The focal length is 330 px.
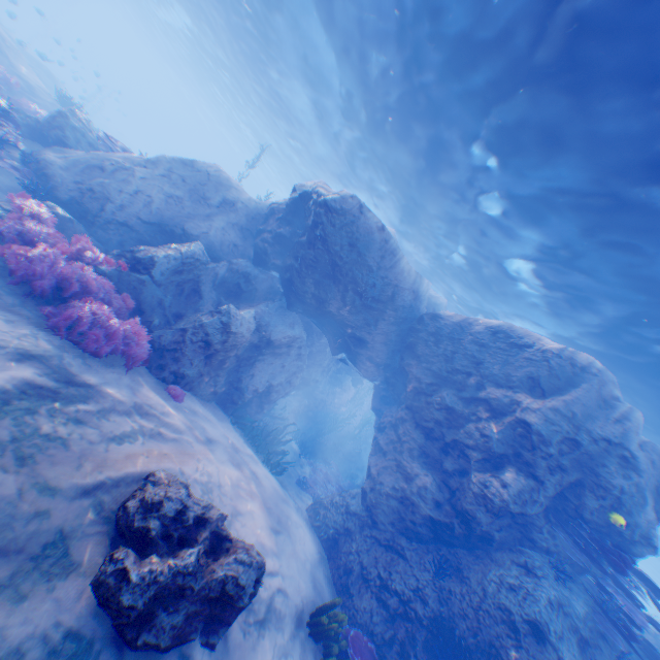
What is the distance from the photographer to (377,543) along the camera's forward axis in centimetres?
856

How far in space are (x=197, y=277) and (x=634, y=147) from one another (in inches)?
415

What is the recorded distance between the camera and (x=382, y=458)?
34.6 feet

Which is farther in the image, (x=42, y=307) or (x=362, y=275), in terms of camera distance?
(x=362, y=275)

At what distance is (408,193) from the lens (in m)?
16.8

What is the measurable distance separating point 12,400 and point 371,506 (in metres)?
8.19

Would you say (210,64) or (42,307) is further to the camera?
(210,64)

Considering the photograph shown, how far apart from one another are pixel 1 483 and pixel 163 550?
1.77m

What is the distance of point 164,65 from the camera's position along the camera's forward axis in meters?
56.8

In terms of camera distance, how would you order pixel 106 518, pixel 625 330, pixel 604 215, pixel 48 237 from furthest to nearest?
pixel 625 330
pixel 604 215
pixel 48 237
pixel 106 518

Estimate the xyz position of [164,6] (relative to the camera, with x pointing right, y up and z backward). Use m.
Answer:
(-14.43, 28.18, -28.77)

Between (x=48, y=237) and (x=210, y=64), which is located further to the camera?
(x=210, y=64)

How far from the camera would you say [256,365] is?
10.8 meters

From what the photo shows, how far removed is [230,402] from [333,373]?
8473 millimetres

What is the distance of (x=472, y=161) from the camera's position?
1114cm

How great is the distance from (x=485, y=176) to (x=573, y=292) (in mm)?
5239

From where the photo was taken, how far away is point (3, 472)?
345 cm

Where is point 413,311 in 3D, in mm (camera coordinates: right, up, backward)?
(2783, 605, -11062)

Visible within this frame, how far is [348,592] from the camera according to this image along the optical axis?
7852 mm

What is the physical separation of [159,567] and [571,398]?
8964 millimetres

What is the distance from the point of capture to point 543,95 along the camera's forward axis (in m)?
7.57

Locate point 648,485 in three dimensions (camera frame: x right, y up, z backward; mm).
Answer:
(7682, -3748, -7969)

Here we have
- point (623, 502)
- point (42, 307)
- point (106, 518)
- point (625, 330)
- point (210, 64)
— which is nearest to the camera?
point (106, 518)
